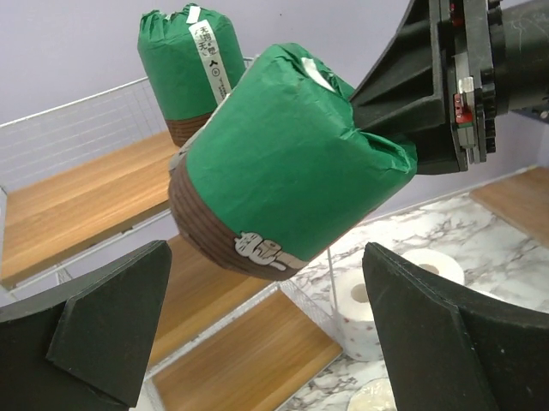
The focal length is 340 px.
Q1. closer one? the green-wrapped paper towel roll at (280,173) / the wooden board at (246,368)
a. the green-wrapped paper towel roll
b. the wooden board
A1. a. the green-wrapped paper towel roll

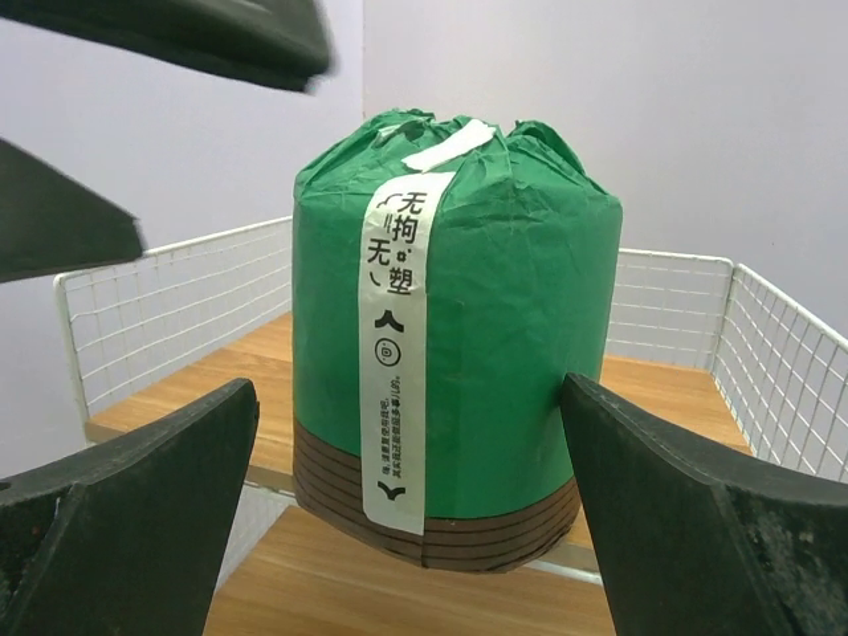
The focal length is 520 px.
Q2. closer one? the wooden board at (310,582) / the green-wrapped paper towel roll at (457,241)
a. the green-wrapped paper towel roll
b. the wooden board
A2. a. the green-wrapped paper towel roll

